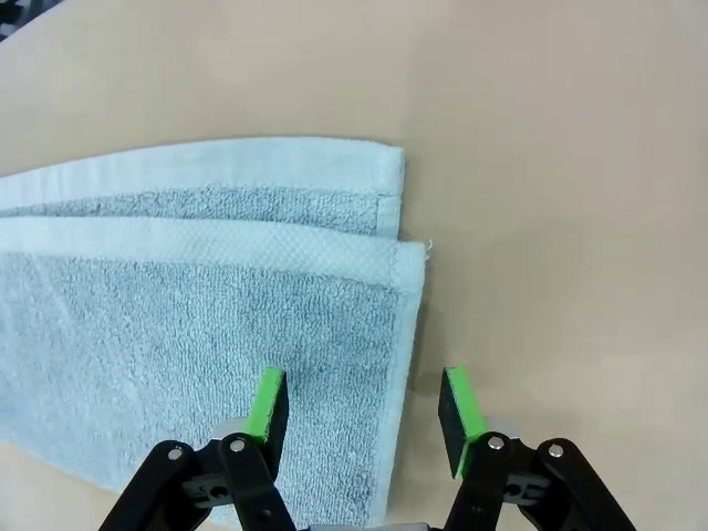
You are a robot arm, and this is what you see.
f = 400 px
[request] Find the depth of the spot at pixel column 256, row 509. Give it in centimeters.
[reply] Maybe 7.7 centimeters.
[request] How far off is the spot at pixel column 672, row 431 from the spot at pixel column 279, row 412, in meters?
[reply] 0.196 meters
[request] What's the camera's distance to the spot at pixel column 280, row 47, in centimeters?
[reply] Its depth is about 13.5 centimeters.
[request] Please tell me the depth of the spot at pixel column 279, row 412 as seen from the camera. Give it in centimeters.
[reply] Looks like 12.5 centimeters.
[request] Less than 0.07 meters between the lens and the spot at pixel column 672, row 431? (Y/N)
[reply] N.
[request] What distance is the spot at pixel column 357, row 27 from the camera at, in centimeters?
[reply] About 13.0 centimeters.
